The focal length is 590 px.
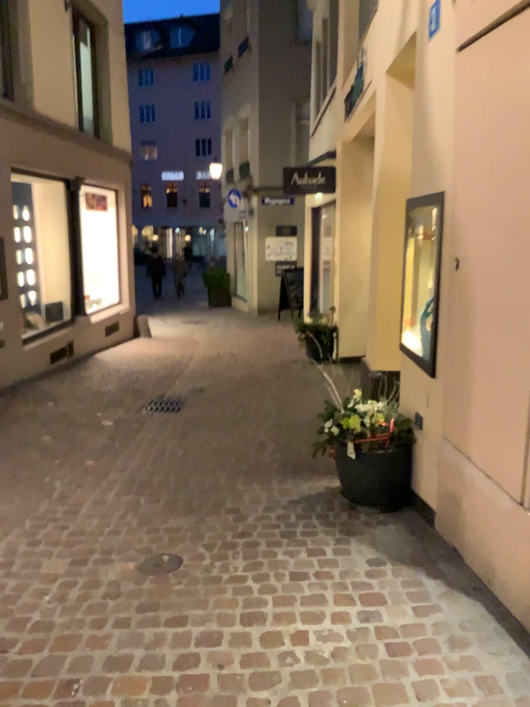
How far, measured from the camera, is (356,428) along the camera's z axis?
319cm

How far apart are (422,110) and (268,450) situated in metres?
2.52

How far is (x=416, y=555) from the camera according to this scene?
8.91ft

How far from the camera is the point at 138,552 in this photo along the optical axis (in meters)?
2.83

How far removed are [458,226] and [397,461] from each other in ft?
4.33

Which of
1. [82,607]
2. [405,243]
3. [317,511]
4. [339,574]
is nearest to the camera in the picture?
[82,607]

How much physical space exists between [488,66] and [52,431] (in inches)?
161

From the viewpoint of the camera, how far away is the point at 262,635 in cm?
215

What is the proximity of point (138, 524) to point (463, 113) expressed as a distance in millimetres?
2528

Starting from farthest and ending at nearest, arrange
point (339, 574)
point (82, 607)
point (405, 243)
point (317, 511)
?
point (405, 243) → point (317, 511) → point (339, 574) → point (82, 607)

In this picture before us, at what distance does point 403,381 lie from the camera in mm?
3580

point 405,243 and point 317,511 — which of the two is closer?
point 317,511

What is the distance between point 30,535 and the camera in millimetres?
3023

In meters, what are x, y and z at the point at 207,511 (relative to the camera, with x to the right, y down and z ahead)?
(-0.32, 0.92, 3.30)

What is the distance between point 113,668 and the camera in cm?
200

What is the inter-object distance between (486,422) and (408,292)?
1352 millimetres

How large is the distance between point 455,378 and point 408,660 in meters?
1.22

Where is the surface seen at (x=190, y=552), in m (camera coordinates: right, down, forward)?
(-0.35, 0.98, 2.81)

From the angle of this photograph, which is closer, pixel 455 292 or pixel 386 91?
pixel 455 292

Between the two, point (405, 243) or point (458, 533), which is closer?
point (458, 533)

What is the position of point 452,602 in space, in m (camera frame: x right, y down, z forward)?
(0.73, 0.99, 2.29)

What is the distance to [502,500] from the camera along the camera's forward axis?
2240 millimetres

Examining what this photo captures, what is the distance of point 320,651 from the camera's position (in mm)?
2043
